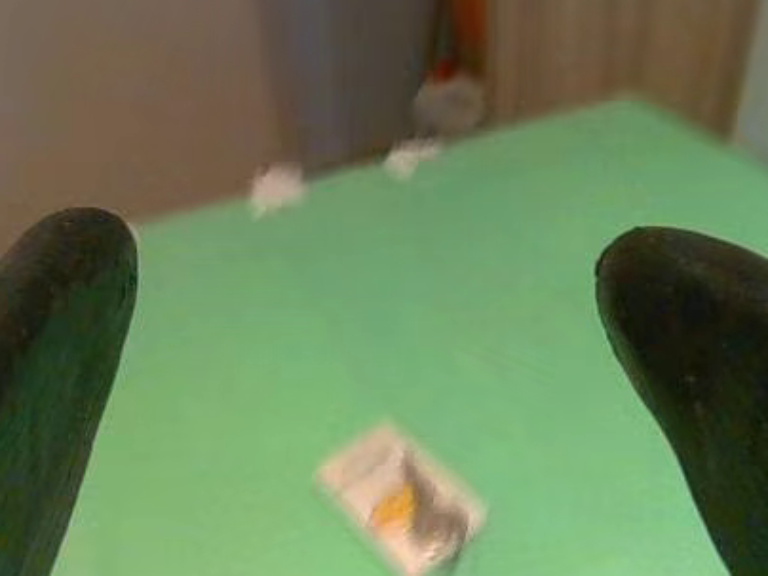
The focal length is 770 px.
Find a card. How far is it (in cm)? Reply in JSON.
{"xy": [411, 506], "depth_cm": 37.3}
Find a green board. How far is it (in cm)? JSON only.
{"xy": [422, 305], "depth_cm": 50.4}
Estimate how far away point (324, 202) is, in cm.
63.2
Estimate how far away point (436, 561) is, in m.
0.348
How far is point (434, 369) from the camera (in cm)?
45.2
